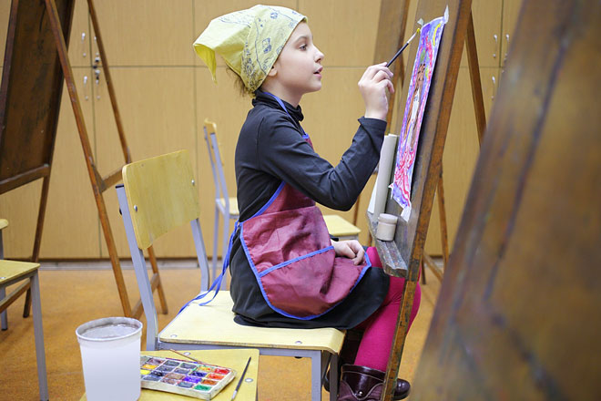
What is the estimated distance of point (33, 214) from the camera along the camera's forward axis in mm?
3318

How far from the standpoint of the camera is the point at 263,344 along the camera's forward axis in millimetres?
1108

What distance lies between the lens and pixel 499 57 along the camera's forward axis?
3244 millimetres

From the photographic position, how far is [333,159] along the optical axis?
11.1 feet

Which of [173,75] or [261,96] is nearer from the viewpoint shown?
[261,96]

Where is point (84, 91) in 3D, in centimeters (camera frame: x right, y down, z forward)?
(-121, -61, 325)

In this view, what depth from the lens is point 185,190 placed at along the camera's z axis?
1438 millimetres

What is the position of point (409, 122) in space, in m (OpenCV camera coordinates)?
(0.23, -0.16, 1.21)

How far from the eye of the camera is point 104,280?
3.18 metres

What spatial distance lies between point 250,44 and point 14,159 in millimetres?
1190

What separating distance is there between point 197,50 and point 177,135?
2.00 metres

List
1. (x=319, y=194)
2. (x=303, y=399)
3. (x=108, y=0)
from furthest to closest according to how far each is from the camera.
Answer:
(x=108, y=0) → (x=303, y=399) → (x=319, y=194)

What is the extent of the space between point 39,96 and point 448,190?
225cm

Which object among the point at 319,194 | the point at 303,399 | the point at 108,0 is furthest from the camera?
the point at 108,0

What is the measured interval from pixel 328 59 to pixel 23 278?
214 centimetres

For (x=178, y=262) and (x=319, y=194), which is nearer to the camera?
(x=319, y=194)

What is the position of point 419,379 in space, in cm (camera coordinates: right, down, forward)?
(4, 7, 21)

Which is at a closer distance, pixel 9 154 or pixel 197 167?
pixel 9 154

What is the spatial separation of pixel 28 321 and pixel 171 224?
5.15 feet

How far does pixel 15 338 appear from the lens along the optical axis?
7.70 feet

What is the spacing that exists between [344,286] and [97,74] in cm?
253

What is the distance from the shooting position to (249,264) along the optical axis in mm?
1215

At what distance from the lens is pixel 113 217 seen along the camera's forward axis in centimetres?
335
